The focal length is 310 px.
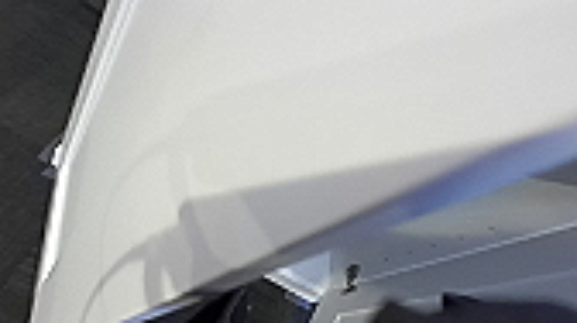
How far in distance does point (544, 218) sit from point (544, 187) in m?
0.063

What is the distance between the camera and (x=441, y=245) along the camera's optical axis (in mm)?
717

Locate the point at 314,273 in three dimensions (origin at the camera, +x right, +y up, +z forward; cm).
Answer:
(9.1, -31.2, 92.8)

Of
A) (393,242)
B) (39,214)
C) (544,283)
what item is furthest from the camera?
(393,242)

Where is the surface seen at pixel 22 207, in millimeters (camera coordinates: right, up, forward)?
(-520, -76, 608)

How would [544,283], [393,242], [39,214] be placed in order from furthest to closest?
[393,242]
[39,214]
[544,283]

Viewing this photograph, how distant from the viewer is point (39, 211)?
624 mm

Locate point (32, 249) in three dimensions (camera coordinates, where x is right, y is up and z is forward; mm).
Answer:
(-486, -154, 592)

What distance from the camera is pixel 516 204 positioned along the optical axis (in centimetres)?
62.5

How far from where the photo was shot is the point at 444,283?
644mm

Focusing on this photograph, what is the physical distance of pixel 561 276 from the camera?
1.598ft

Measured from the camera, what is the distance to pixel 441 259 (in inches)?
27.68

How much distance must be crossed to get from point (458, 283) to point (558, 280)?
0.166 m

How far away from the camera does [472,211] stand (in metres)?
0.688

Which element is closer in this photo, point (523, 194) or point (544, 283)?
point (544, 283)

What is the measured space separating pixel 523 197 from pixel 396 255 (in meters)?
0.312

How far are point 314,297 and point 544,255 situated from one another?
58.7cm

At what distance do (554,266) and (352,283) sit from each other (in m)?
0.473

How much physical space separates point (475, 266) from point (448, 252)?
0.077 meters

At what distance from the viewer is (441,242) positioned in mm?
720

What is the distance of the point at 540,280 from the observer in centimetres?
50.5

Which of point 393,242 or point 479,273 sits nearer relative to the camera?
point 479,273
